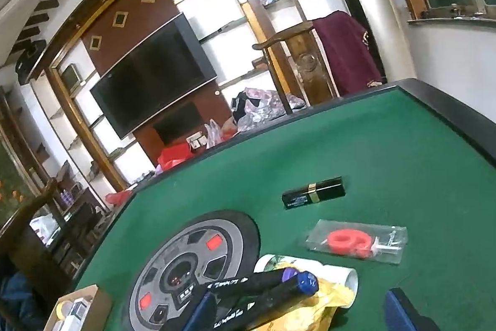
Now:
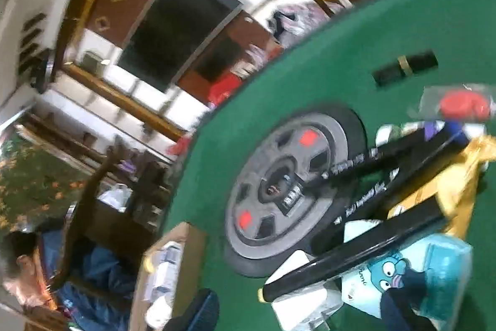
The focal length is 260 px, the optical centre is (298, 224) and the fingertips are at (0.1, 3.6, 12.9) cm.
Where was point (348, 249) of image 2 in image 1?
out of view
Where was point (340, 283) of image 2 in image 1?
out of view
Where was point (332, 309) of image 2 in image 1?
out of view
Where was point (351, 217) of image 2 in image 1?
[215, 330]
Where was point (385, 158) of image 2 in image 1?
[252, 289]
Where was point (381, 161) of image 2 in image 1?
[252, 289]
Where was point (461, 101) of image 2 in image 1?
[347, 238]
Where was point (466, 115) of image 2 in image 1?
[348, 251]
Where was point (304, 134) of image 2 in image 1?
[211, 237]
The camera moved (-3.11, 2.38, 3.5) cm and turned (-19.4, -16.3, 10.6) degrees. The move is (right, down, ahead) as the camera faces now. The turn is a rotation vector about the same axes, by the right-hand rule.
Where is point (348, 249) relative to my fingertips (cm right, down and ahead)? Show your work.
Same point in image 1: out of view, so can't triangulate
Depth ≈ 13.9 cm
Right of the camera = (x - centre x) · depth / focal length = (348 - 298) · 13.9 / 260 = 2.7 cm
Down from the camera = (y - centre y) · depth / focal length = (249 - 224) · 13.9 / 260 = 1.3 cm
From the fingertips = (right, down, depth) - fingertips = (2.7, 1.3, 13.9) - (0.1, 3.6, 12.9) = (2.6, -2.3, 1.0) cm
Is that point where the fingertips would close? no
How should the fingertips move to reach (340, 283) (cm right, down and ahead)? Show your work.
Same point in image 1: out of view, so can't triangulate
Depth ≈ 17.8 cm
Right of the camera = (x - centre x) · depth / focal length = (340 - 298) · 17.8 / 260 = 2.9 cm
Down from the camera = (y - centre y) · depth / focal length = (283 - 224) · 17.8 / 260 = 4.0 cm
From the fingertips = (right, down, depth) - fingertips = (2.9, 4.0, 17.8) - (0.1, 3.6, 12.9) = (2.8, 0.4, 4.9) cm
Is that point where the fingertips would close? no
